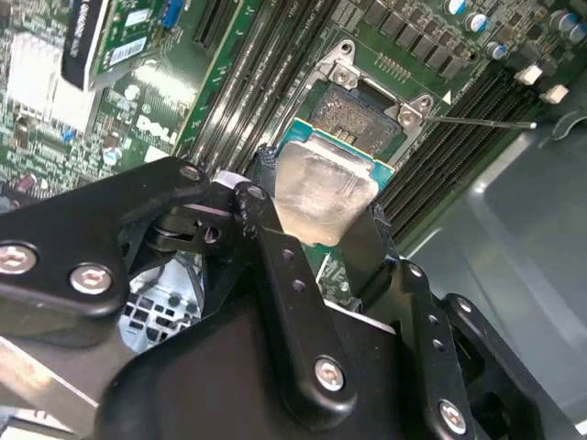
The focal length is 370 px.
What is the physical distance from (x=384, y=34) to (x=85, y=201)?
0.172 metres

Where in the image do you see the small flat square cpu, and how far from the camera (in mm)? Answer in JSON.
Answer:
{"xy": [321, 188], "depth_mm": 140}

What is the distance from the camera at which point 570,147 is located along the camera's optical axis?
191 millimetres

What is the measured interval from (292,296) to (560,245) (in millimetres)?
161

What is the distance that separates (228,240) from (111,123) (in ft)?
0.517

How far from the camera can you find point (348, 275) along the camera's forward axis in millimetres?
141

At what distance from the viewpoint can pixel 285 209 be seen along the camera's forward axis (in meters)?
0.146

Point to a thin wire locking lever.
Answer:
(481, 122)

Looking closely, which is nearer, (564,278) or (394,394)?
(394,394)

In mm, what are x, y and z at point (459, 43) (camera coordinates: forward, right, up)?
(191, 89, 93)

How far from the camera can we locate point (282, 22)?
186mm

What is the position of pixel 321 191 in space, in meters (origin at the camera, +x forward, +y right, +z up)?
(0.140, 0.011, 0.010)

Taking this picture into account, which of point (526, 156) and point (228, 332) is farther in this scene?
point (526, 156)

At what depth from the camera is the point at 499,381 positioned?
0.092 meters

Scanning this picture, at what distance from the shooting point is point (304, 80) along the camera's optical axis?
20.3 centimetres

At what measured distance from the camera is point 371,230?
0.138 m

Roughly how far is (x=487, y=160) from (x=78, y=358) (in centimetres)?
24.1

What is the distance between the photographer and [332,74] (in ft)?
0.644

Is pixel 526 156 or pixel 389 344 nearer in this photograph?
pixel 389 344
